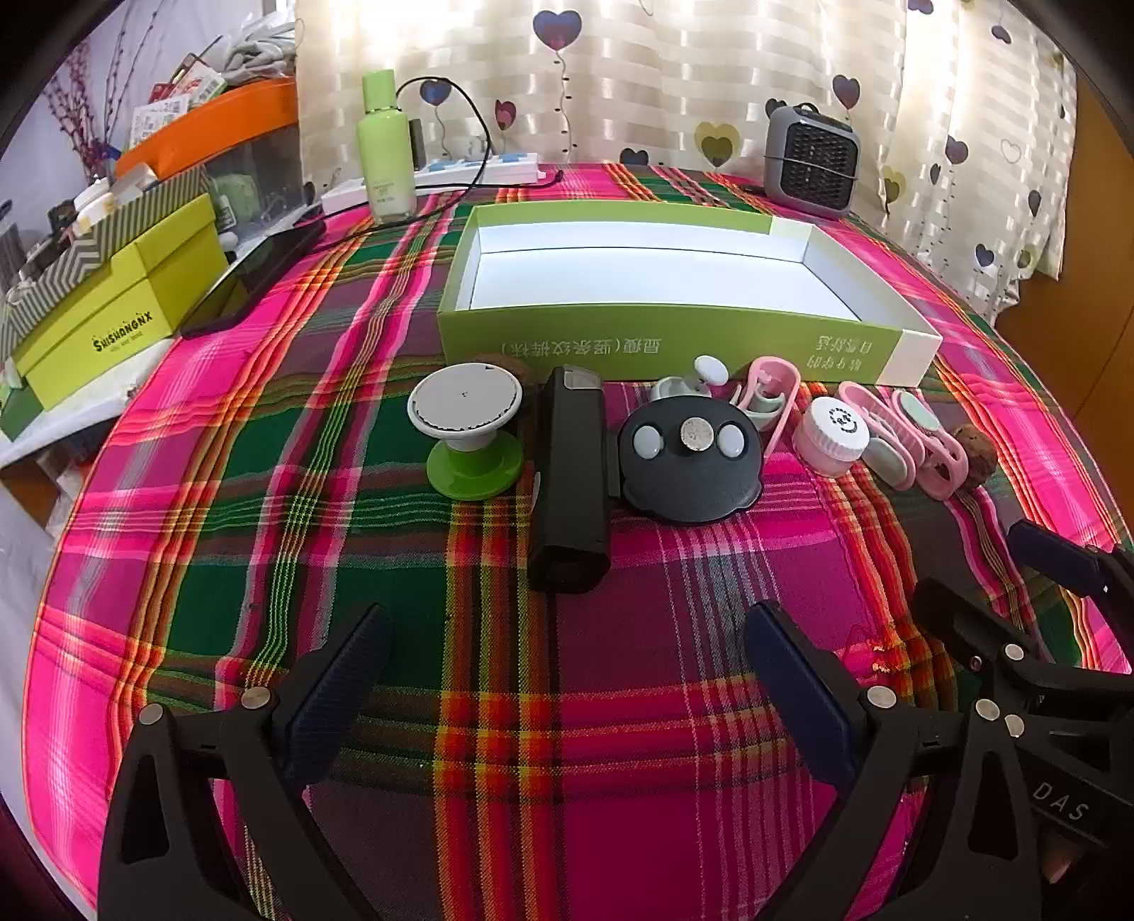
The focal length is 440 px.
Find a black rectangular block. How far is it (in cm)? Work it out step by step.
Position in the image: (571, 482)
Endpoints: (539, 478), (608, 481)
Size in pixels = sqrt((608 - 539)^2 + (481 - 478)^2) = 69 px
Physical size: about 1.8 cm
Distance from the camera = focal length * physical size / size in pixels = 440 * 1.8 / 69 = 11.5 cm
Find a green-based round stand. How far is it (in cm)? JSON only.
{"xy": [468, 426], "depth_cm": 11.8}
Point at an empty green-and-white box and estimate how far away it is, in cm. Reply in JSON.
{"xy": [667, 337], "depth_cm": 16.3}
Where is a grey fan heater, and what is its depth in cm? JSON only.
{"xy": [812, 160], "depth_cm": 33.2}
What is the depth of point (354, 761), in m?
0.09
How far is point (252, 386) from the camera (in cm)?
18.1
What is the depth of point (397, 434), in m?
0.16
